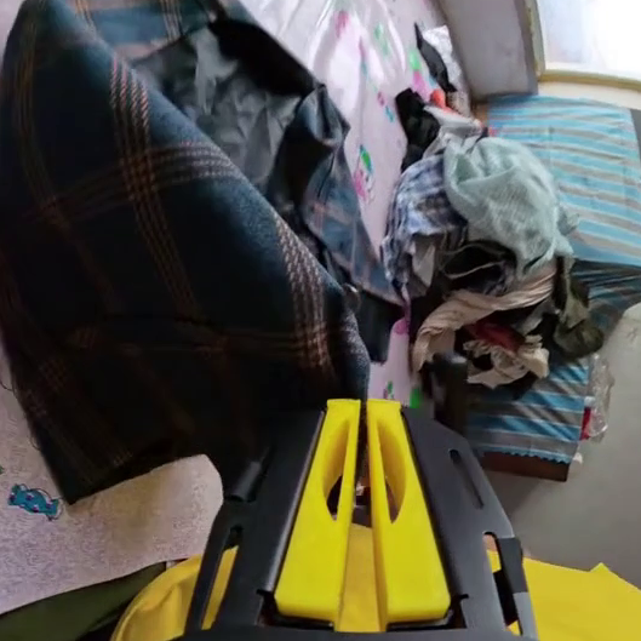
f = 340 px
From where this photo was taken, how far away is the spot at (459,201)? Close to 770 millimetres.
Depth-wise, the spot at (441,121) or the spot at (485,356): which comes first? The spot at (441,121) sits closer.
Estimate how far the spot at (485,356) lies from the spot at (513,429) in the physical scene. About 408 millimetres.
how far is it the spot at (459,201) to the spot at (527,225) Around 182 millimetres.
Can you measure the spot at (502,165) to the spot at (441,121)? Looks like 219 millimetres.
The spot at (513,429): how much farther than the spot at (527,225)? About 565 millimetres further away.
